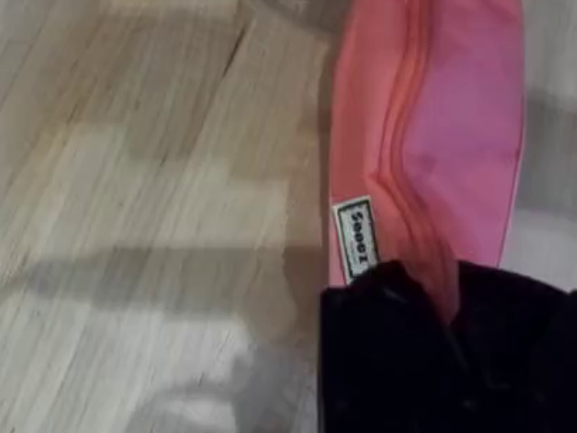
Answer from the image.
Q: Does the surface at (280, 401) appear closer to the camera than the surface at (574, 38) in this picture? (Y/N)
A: Y
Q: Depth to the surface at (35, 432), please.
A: 22.9 centimetres
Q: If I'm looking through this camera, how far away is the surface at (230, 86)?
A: 27.1 centimetres
